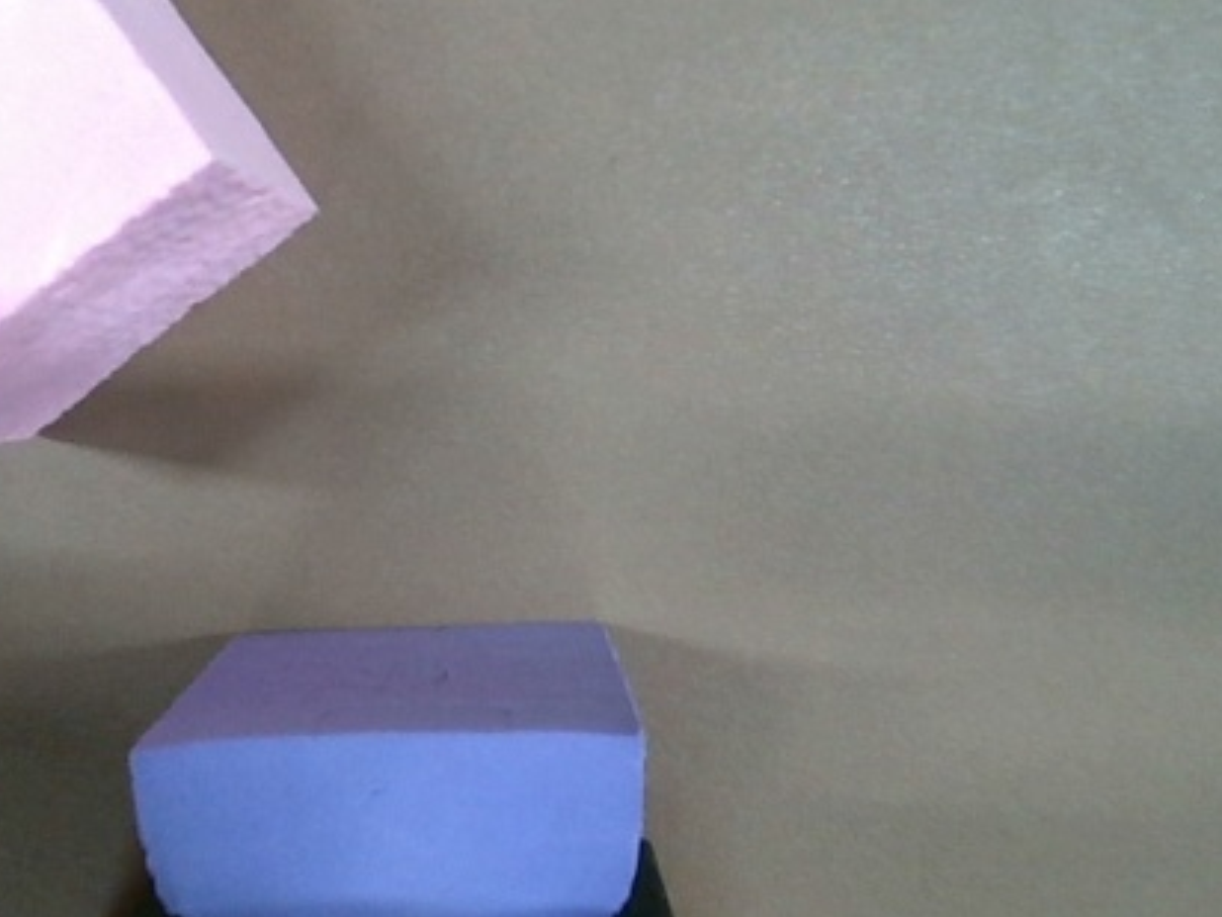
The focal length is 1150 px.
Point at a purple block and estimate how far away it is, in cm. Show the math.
Position in the image: (390, 814)
Endpoints: (167, 903), (621, 903)
Size in pixels = 621 - 167 = 454 px
Physical size ≈ 5.3 cm
Distance = focal length * physical size / size in pixels = 1150 * 5.3 / 454 = 13.4 cm
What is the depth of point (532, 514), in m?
0.18
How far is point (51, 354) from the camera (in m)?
0.15
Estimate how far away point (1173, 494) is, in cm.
17.9
